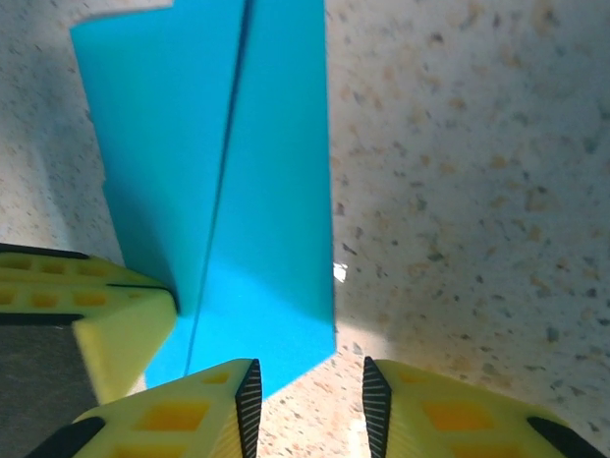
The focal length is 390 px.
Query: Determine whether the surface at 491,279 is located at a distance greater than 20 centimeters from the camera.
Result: No
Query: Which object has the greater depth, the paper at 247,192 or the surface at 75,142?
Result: It's the surface at 75,142.
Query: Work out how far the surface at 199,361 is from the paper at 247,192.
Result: Estimated: 8.0 centimeters.
